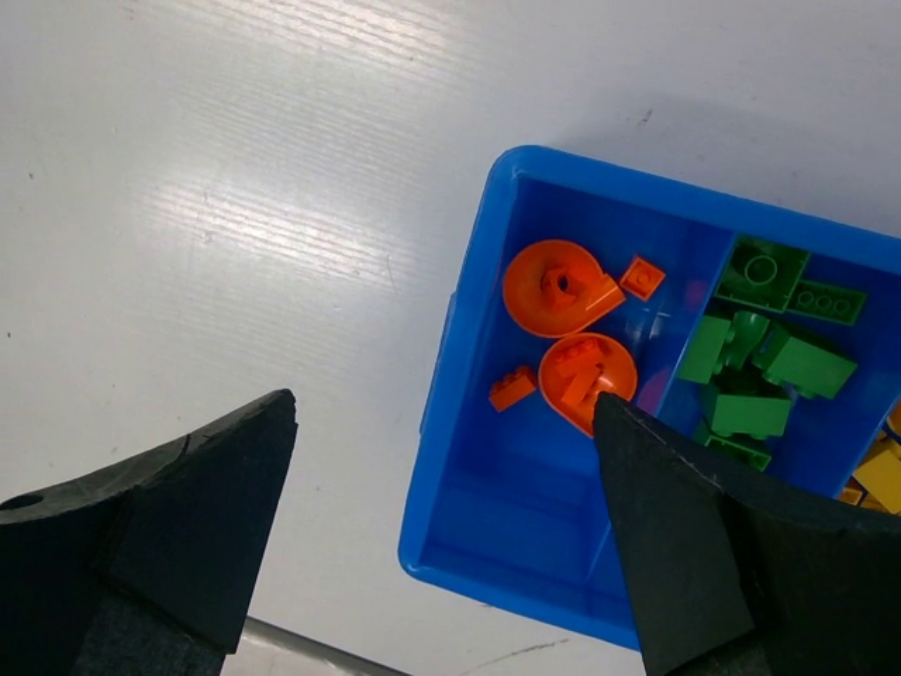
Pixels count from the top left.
1. Quick one: in the image, is the round orange plastic lego at x=558, y=292 down or up from the blue bin at x=504, y=520?
up
2. Does the round orange plastic lego at x=558, y=292 measure narrower than 7.7 cm? Answer yes or no.
yes
